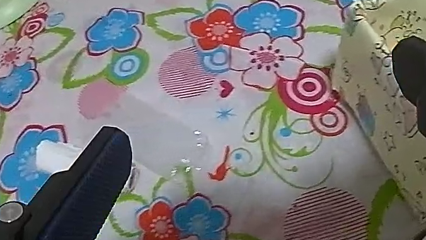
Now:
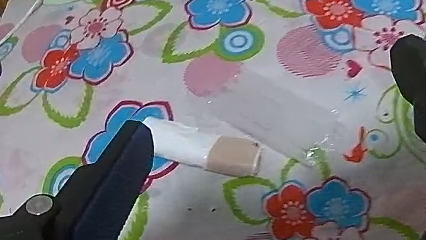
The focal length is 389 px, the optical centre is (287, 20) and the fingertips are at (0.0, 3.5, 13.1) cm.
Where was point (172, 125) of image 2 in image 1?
[64, 147]
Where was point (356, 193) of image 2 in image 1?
[218, 210]
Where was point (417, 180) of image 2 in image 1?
[276, 198]
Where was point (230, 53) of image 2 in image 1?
[118, 77]
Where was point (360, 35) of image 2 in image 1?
[236, 54]
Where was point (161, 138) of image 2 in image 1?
[55, 159]
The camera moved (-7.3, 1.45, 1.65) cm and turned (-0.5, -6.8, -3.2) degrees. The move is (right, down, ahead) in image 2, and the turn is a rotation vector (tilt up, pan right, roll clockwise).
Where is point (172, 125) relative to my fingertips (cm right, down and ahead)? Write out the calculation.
Match in image 1: (64, 147)
Lens distortion: too large to triangulate
Depth by eye ≈ 28.0 cm
Right of the camera ≈ -8.8 cm
Down from the camera ≈ 8.0 cm
From the fingertips = (right, down, depth) - fingertips = (-8.8, 8.0, 28.0) - (0.0, 3.5, 13.1) = (-8.8, 4.5, 14.9) cm
Between the fingers? no
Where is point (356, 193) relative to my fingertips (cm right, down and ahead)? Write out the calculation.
Match in image 1: (218, 210)
Lens distortion: too large to triangulate
Depth by eye ≈ 23.9 cm
Right of the camera ≈ 4.6 cm
Down from the camera ≈ 11.5 cm
From the fingertips = (right, down, depth) - fingertips = (4.6, 11.5, 23.9) - (0.0, 3.5, 13.1) = (4.6, 8.0, 10.8) cm
Between the fingers? no
